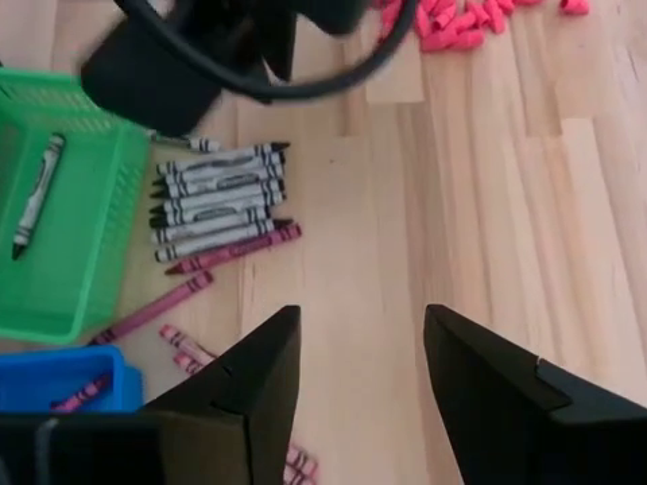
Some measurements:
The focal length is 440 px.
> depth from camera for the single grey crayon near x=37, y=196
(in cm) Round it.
roughly 29 cm
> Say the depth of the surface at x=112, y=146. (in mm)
roughly 303 mm
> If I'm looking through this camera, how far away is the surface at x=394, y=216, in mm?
roughly 295 mm
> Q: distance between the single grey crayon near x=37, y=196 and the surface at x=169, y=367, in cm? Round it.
roughly 14 cm
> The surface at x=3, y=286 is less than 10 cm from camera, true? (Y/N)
N
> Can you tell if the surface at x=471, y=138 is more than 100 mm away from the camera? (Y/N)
Y
